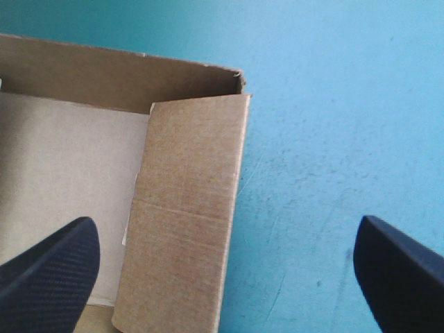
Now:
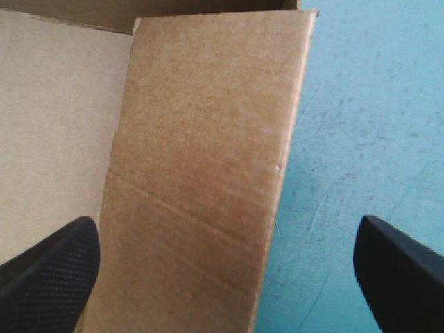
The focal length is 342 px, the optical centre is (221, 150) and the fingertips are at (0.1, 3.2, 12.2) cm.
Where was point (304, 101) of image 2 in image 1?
[258, 152]
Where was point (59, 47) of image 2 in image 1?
[91, 123]
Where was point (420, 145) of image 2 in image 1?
[338, 178]
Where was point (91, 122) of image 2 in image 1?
[112, 174]
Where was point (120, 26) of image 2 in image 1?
[134, 108]
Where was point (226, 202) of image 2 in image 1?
[208, 199]
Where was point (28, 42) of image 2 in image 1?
[68, 121]
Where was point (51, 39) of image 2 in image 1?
[85, 118]
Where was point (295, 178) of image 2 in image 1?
[256, 205]
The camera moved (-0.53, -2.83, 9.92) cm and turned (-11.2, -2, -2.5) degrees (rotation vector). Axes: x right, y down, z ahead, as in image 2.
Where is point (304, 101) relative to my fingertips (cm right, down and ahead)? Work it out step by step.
Match in image 1: (258, 152)
Lens distortion: small
With the camera's turn undone = (258, 152) rotated by (11.2, 2, 2.5) degrees = (272, 86)
Shift in x = 272 − 304 = -32 px
Pixels from centre = 272 − 221 = 51 px
Depth = (focal length × move right − pixels from centre × move ahead) / shift = (342 × (-0.53) − 51 × 9.92) / (-32) = (-181.26 − 505.92) / (-32) = -687.18 / (-32) = 21.5 cm
Right of the camera = (x − centre x) × depth / focal length = (304 − 221) × 21.5 / 342 = 5.2 cm
Down from the camera = (y − centre y) × depth / focal length = (101 − 150) × 21.5 / 342 = -3.1 cm
Offset = (right, down, depth) − fingertips = (5.2, -3.1, 21.5) − (0.1, 3.2, 12.2) = (5.1, -6.3, 9.3) cm
Would closing now pinch that exact spot? no
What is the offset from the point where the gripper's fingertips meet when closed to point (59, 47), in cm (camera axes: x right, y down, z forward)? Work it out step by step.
Match in image 1: (91, 123)
Lens distortion: small
With the camera's turn undone = (91, 123) rotated by (11.2, 2, 2.5) degrees = (103, 49)
Shift in x = 103 − 59 = 44 px
Pixels from centre = 103 − 221 = -118 px
Depth = (focal length × move right − pixels from centre × move ahead) / shift = (342 × (-0.53) − (-118) × 9.92) / 44 = (-181.26 − (-1170.56)) / 44 = 989.3 / 44 = 22.5 cm
Right of the camera ≈ -10.5 cm
Down from the camera ≈ -6.7 cm
Offset = (right, down, depth) − fingertips = (-10.5, -6.7, 22.5) − (0.1, 3.2, 12.2) = (-10.6, -9.9, 10.3) cm
Would closing now pinch that exact spot? no
